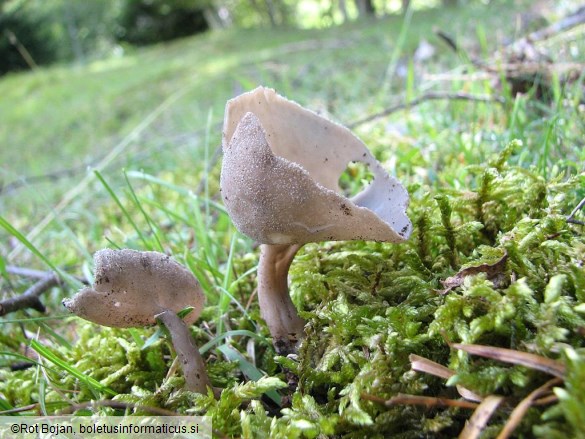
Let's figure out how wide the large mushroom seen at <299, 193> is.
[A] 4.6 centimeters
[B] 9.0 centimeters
[A] 4.6 centimeters
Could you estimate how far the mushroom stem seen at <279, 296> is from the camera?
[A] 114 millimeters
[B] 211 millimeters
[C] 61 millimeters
[B] 211 millimeters
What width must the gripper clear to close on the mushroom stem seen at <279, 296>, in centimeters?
0.9 centimeters
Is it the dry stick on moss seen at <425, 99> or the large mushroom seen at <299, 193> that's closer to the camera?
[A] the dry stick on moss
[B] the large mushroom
[B] the large mushroom
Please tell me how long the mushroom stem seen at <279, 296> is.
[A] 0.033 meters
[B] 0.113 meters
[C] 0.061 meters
[A] 0.033 meters
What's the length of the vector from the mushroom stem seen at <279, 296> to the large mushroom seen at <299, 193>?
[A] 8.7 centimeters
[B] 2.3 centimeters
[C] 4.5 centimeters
[C] 4.5 centimeters
